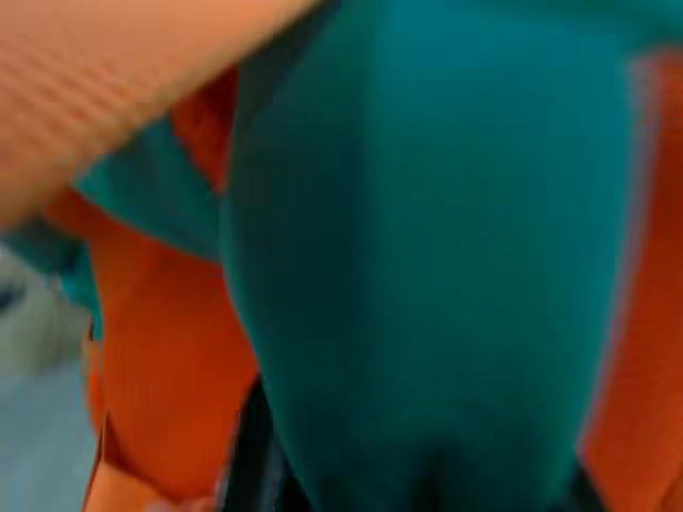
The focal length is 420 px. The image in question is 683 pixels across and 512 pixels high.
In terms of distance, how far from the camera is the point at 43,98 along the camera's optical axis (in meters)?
0.039

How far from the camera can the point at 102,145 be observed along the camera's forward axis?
0.130 ft

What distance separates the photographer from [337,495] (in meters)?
0.059

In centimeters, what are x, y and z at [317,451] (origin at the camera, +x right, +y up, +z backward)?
(-0.3, -2.7, -5.8)

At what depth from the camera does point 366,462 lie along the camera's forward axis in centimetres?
5.8

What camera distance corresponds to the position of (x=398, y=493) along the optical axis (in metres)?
0.058

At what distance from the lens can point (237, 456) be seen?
56 millimetres

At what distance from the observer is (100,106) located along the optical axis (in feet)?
0.132

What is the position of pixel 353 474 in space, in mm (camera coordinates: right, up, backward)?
(3, -31, -58)

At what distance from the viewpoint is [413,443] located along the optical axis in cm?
5.6

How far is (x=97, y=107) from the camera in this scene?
40 millimetres
